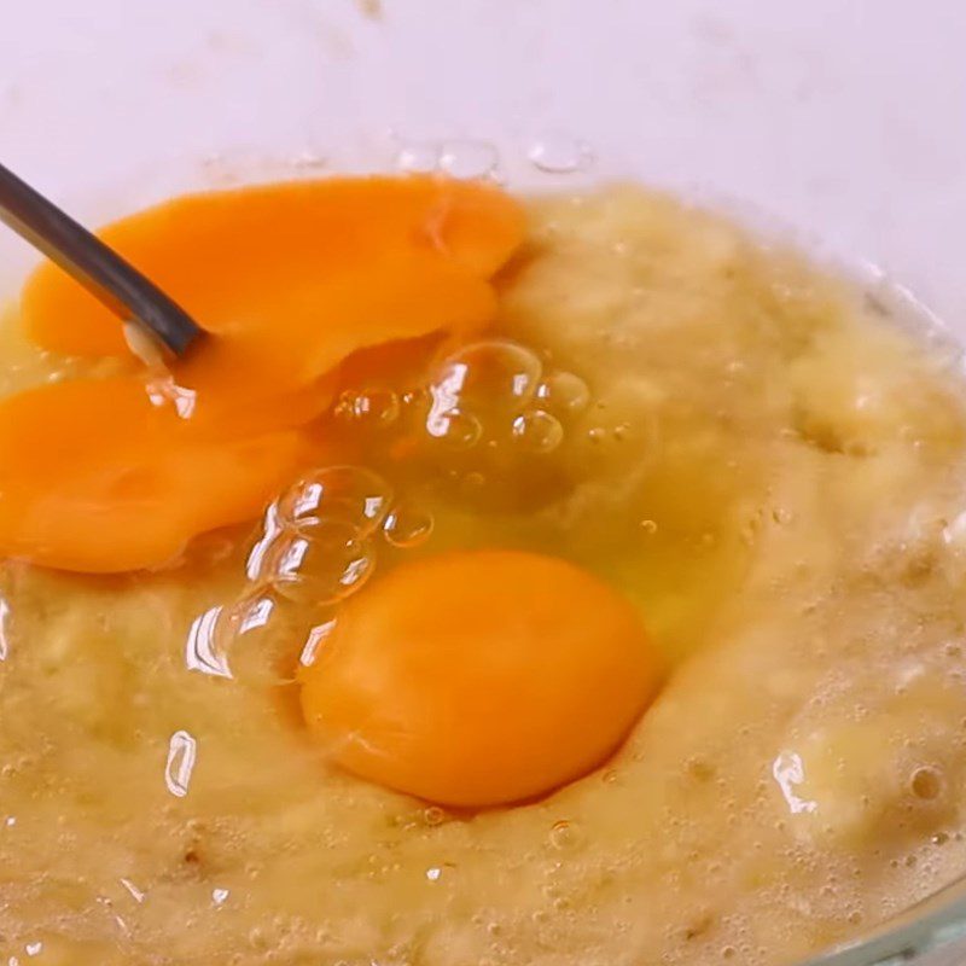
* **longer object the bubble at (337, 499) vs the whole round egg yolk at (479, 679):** the whole round egg yolk
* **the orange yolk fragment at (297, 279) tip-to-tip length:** 61 millimeters
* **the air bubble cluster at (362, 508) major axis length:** 54 millimeters
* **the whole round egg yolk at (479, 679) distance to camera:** 221 millimeters
